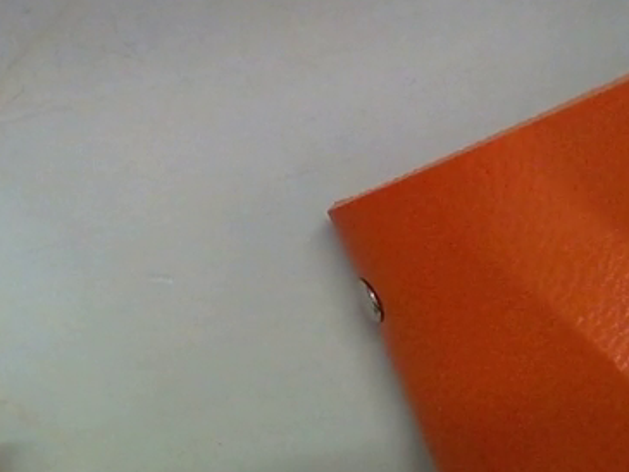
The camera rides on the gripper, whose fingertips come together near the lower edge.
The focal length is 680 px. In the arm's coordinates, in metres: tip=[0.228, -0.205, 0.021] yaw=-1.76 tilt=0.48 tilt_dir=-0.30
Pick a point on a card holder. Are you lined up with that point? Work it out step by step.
Card holder: pixel (622, 297)
Where the gripper would land: (321, 441)
Offset right in the picture ≈ 0.040 m
Offset up in the picture ≈ 0.022 m
Picture right, in the arm's axes = (cos(yaw), sin(yaw)) = (cos(-1.76), sin(-1.76)) = (-0.188, -0.982)
Picture up, in the arm's axes = (-sin(yaw), cos(yaw)) = (0.982, -0.188)
Move = offset right · picture right + offset up · picture up = 0.040 · (-0.188, -0.982) + 0.022 · (0.982, -0.188) = (0.014, -0.043) m
Target = tip + move = (0.228, -0.205) + (0.014, -0.043) = (0.242, -0.248) m
Distance to move = √(0.014² + (-0.043)²) = 0.045 m
Lined up (within 0.02 m)? 0.045 ≥ 0.02, so no
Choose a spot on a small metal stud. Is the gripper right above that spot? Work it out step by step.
Small metal stud: pixel (373, 300)
Where the gripper would land: (321, 441)
Offset right in the picture ≈ 0.007 m
Offset up in the picture ≈ 0.022 m
Picture right, in the arm's axes = (cos(yaw), sin(yaw)) = (cos(-1.76), sin(-1.76)) = (-0.188, -0.982)
Picture up, in the arm's axes = (-sin(yaw), cos(yaw)) = (0.982, -0.188)
Move = offset right · picture right + offset up · picture up = 0.007 · (-0.188, -0.982) + 0.022 · (0.982, -0.188) = (0.020, -0.011) m
Target = tip + move = (0.228, -0.205) + (0.020, -0.011) = (0.248, -0.216) m
Distance to move = √(0.020² + (-0.011)²) = 0.023 m
Lined up (within 0.02 m)? 0.023 ≥ 0.02, so no
